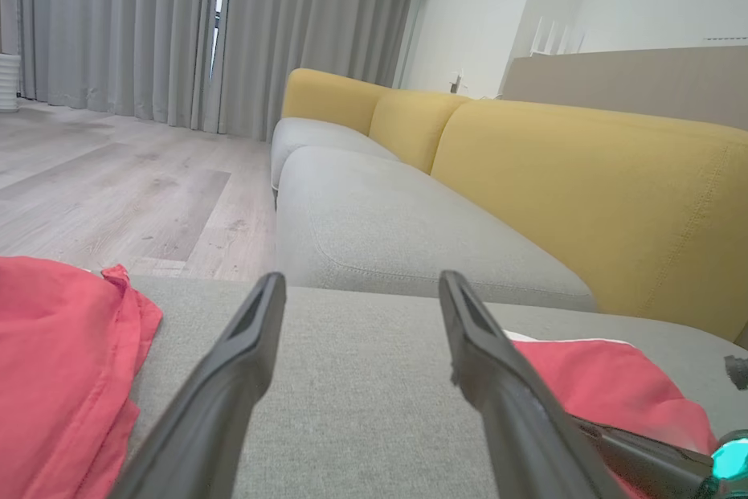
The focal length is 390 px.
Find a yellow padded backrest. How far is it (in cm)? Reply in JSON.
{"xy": [660, 202], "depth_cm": 69.2}
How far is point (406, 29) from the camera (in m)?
3.296
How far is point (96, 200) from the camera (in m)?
1.447
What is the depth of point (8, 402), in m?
0.172
